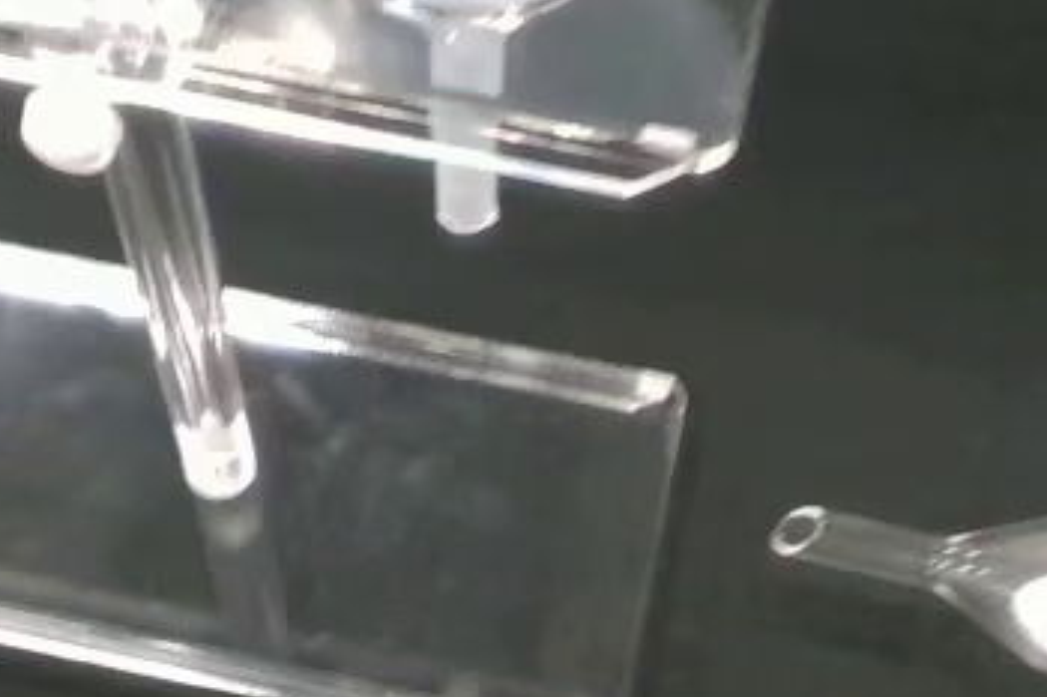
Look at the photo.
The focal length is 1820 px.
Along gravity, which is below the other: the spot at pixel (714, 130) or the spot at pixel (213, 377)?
the spot at pixel (213, 377)
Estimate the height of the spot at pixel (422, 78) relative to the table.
approximately 17.8 centimeters
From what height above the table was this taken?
approximately 36.1 centimeters
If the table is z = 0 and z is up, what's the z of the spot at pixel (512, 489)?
approximately 0.0 centimeters
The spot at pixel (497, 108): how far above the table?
approximately 17.7 centimeters
